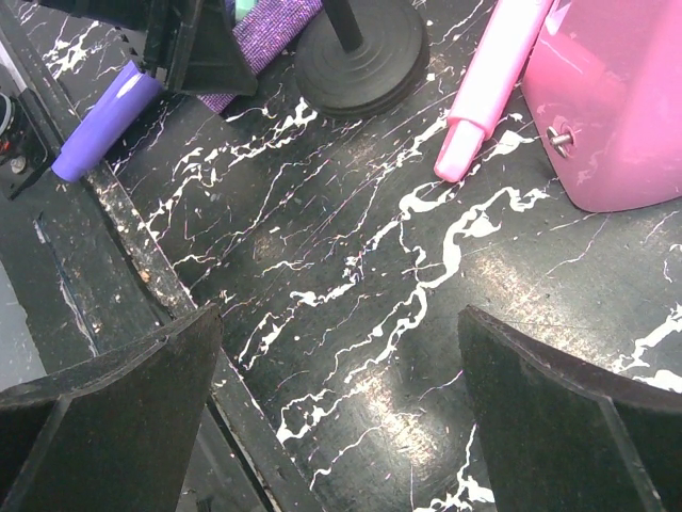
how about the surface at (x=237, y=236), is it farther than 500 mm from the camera no
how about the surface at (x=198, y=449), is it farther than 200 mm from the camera yes
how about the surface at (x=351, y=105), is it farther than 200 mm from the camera yes
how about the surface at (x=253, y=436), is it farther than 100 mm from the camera yes
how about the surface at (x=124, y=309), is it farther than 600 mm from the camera no
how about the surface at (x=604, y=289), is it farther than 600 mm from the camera no
